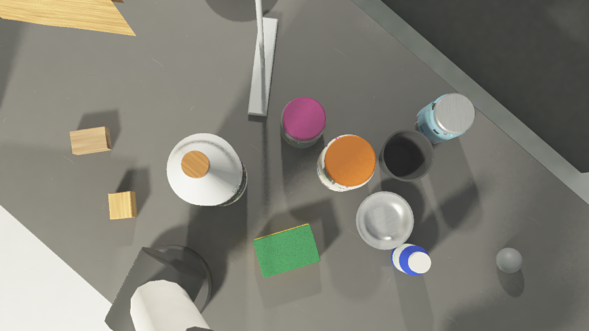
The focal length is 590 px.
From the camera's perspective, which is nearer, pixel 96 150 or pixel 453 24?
pixel 96 150

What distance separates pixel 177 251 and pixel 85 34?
384 millimetres

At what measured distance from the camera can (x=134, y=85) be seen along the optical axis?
0.960 metres

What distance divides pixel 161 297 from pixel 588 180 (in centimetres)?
138.5

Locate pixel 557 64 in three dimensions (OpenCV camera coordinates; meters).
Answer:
(0.573, -0.220, 1.295)

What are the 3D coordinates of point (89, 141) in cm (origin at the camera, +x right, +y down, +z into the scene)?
(-31.9, -3.7, 92.5)

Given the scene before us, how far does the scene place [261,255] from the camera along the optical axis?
0.908 meters

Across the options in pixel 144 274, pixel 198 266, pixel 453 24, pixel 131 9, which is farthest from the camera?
pixel 453 24

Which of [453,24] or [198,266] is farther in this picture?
[453,24]

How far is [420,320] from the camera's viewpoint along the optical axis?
0.949 metres

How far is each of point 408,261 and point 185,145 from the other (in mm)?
373

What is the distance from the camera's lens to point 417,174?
2.946 feet

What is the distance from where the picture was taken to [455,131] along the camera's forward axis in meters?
0.852

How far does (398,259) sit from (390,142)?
0.182 meters

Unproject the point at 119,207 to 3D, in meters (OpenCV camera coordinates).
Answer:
(-0.267, 0.065, 0.909)

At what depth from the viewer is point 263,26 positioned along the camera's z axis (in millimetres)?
963

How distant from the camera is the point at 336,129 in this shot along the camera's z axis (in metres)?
0.967

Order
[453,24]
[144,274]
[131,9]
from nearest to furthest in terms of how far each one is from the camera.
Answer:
[144,274]
[131,9]
[453,24]

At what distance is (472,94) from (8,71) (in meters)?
1.199

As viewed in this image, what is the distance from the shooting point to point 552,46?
125.0 centimetres

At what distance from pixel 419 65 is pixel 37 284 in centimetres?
118.2

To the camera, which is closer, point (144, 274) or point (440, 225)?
point (144, 274)

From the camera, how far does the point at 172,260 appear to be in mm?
818
